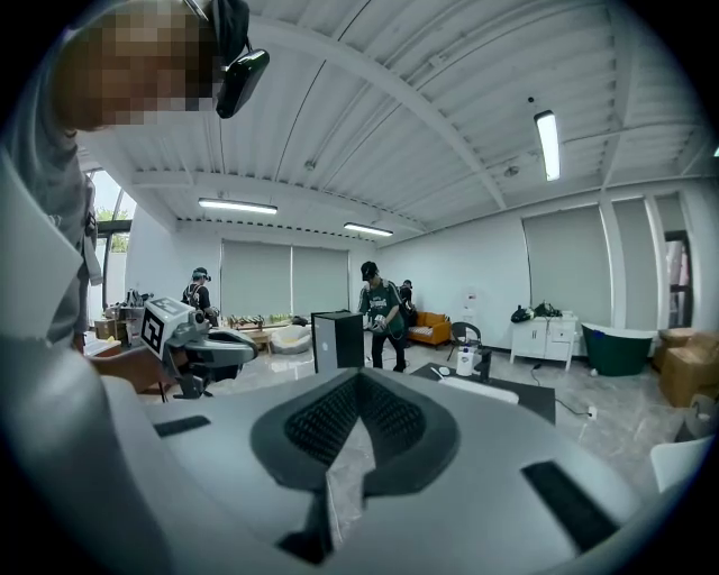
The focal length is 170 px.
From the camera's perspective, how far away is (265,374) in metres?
2.31

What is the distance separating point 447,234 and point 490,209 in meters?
1.10

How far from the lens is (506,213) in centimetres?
248.4

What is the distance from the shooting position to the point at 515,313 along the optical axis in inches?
83.17

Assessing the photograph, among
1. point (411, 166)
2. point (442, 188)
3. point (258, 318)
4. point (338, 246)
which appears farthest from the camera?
point (338, 246)

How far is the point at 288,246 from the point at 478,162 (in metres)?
4.29

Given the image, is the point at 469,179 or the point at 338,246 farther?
the point at 338,246

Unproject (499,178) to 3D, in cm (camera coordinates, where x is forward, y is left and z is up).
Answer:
(182.1, -206.1, 157.4)

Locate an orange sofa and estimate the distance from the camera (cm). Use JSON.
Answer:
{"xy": [433, 329], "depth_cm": 317.4}

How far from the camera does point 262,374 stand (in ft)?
7.52

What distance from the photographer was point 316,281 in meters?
4.64

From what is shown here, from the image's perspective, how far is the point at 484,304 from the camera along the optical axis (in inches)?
113.03

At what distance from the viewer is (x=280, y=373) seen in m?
2.38

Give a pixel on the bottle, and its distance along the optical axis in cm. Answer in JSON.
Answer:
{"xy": [466, 361], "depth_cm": 84.0}

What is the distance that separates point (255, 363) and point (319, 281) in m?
2.68

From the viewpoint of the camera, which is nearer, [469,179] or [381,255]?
[469,179]

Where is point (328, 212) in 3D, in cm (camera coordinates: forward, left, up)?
(325.7, 62.8, 146.1)

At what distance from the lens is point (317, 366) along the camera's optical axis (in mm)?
1711

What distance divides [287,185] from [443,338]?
398.2cm
